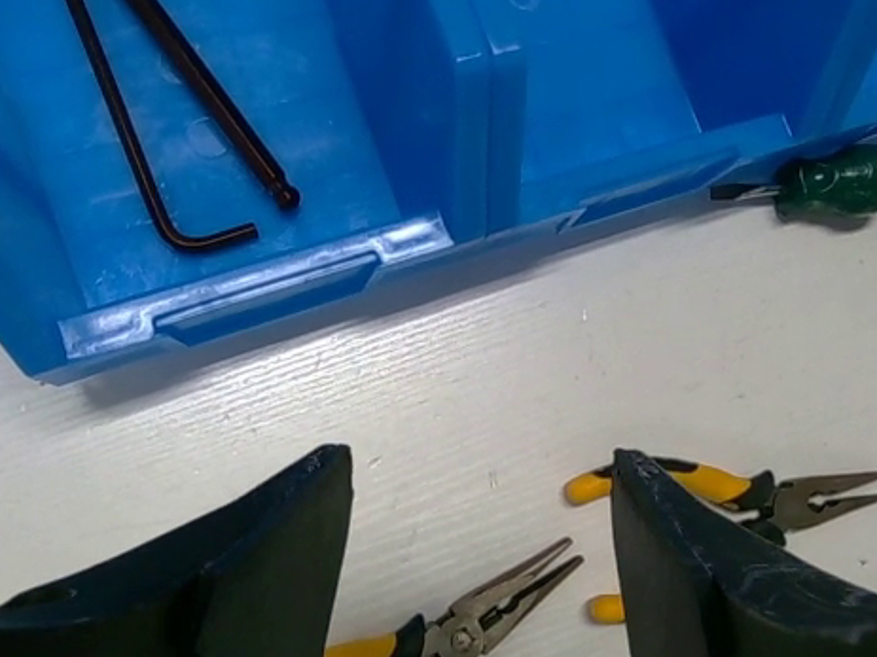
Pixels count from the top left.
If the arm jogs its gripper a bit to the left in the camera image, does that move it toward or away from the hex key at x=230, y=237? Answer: toward
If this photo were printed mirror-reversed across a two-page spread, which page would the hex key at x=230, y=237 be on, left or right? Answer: right
